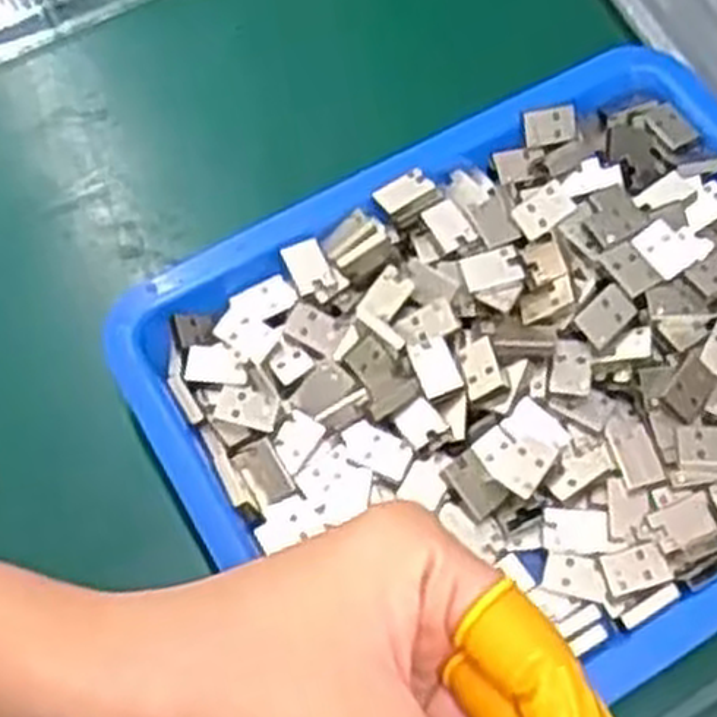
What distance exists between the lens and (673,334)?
34.0 centimetres

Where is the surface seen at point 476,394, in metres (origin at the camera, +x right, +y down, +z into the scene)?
(0.035, 0.010, 0.340)

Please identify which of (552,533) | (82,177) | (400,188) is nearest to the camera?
(552,533)

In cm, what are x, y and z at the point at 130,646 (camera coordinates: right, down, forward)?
(-4.8, 6.0, 24.7)

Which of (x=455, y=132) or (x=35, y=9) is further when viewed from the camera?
(x=35, y=9)

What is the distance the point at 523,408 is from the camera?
33.9 cm

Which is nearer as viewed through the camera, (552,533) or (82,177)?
(552,533)

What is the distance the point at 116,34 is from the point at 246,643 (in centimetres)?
27.3

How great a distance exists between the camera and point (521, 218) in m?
0.357

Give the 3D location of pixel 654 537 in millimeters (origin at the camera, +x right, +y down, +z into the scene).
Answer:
(83, 50, 322)

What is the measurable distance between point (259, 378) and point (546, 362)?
0.086 m

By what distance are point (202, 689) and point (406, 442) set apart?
117 mm

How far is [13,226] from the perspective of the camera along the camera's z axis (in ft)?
1.296

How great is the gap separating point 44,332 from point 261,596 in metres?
0.158

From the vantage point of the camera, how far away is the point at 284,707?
9.29 inches

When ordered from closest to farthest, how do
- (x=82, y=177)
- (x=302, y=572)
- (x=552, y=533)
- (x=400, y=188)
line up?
(x=302, y=572), (x=552, y=533), (x=400, y=188), (x=82, y=177)

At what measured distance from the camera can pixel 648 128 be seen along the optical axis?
1.242 ft

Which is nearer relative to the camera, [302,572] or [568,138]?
[302,572]

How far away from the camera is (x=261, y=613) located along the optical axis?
0.248 meters

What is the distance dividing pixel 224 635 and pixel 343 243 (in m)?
0.149

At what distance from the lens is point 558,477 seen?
0.329 metres

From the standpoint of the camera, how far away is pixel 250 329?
35.6 centimetres

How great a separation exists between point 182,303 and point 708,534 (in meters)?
0.169
